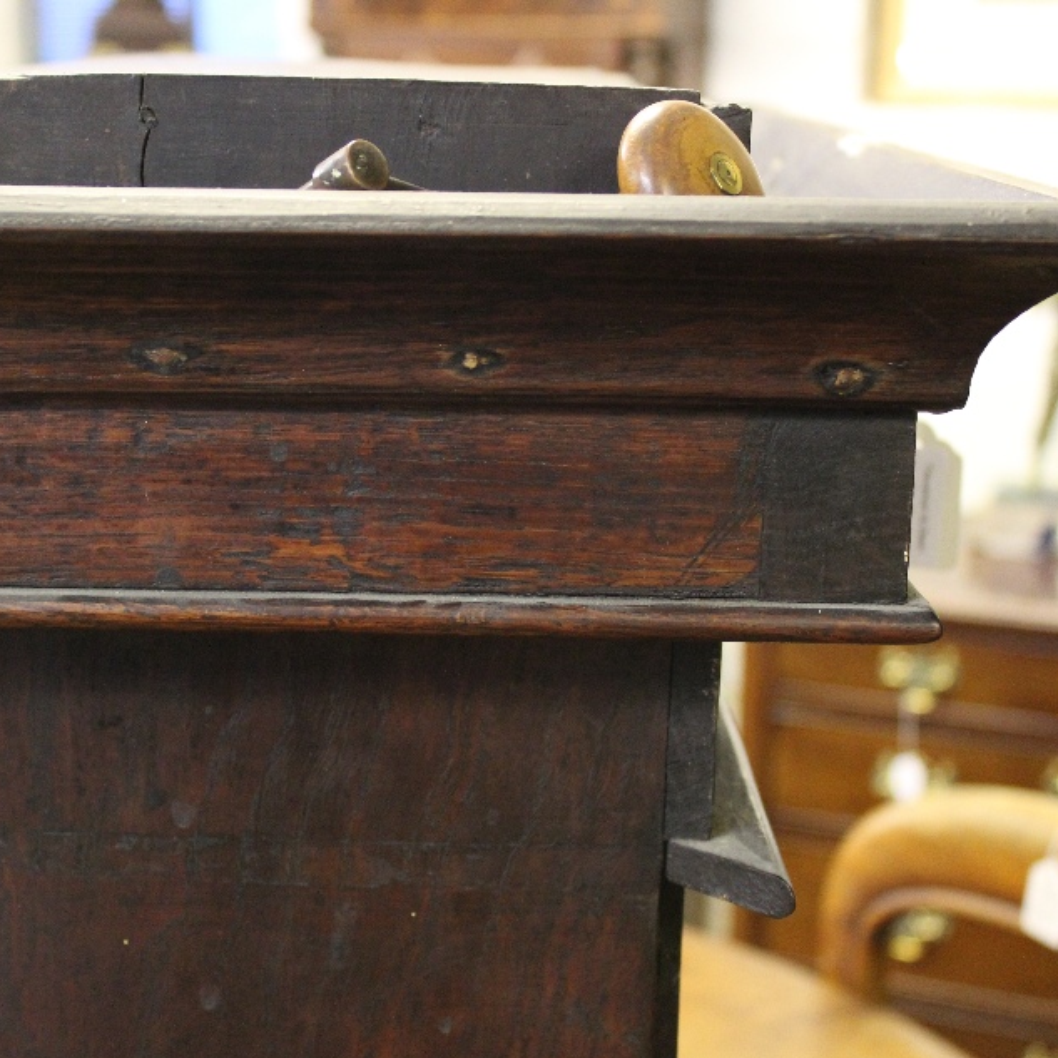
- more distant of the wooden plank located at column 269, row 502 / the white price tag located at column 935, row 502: The white price tag
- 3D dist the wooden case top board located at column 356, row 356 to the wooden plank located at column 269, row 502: 3.3 cm
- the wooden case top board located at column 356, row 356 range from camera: 44.3 cm
